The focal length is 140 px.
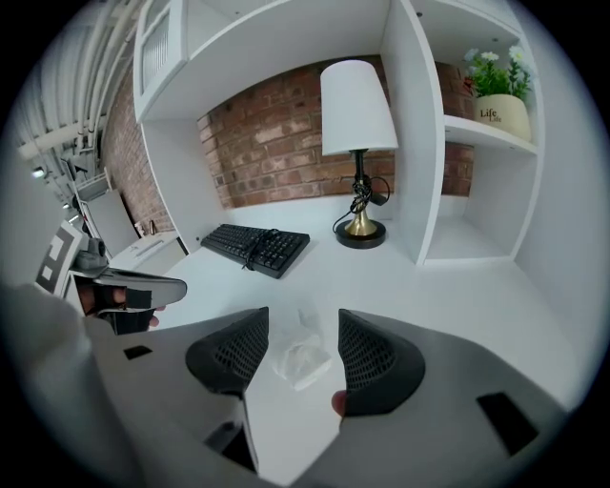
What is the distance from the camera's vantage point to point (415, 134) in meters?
0.188

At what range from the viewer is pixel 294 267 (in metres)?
0.309

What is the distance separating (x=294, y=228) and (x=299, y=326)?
1.117 feet

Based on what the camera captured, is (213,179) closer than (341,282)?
No

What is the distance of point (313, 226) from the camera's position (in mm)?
469

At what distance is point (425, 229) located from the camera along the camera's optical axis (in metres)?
0.204

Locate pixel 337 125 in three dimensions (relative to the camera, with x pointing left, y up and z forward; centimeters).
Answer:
(-5.8, 20.2, 20.7)

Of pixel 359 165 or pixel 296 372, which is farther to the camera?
pixel 359 165

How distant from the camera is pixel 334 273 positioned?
0.273 metres

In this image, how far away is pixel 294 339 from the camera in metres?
0.174

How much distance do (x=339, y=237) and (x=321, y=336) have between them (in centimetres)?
23.8

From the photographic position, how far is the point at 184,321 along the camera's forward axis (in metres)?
0.215

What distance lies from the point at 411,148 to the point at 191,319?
0.550 meters

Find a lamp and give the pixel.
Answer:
[359,106]

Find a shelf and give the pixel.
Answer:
(477, 134)

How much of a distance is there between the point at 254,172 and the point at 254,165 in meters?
0.028

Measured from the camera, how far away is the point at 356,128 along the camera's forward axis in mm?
193

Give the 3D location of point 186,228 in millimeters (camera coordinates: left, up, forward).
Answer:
(434, 50, 443)

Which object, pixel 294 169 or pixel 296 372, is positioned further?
pixel 294 169
